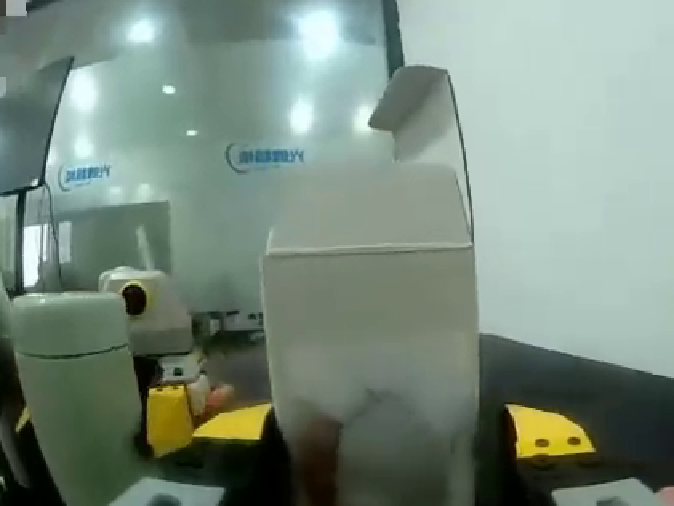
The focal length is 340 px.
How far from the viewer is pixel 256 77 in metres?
0.99

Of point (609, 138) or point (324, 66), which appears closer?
point (609, 138)

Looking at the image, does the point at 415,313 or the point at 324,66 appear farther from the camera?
the point at 324,66

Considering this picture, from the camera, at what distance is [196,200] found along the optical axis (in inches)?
37.50

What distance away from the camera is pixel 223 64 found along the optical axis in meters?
0.97

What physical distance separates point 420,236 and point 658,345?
450 mm

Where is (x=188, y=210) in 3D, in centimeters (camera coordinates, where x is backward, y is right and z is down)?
(-94.8, -45.2, -12.5)

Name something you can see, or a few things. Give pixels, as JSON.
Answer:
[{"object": "pale green cup", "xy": [77, 393]}]

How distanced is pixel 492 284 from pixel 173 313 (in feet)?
2.09

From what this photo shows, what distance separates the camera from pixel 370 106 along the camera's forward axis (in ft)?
3.45

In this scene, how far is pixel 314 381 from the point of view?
8.8 cm

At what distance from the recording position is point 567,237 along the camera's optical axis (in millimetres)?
453

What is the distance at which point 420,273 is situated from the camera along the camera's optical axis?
84 mm

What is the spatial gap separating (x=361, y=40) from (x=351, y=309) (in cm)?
124.8

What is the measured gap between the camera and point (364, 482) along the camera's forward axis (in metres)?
0.08

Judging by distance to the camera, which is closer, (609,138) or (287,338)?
(287,338)

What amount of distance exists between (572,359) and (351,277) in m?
0.52

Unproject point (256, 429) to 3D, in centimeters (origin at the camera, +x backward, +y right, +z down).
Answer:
(-9.1, -2.6, 5.3)
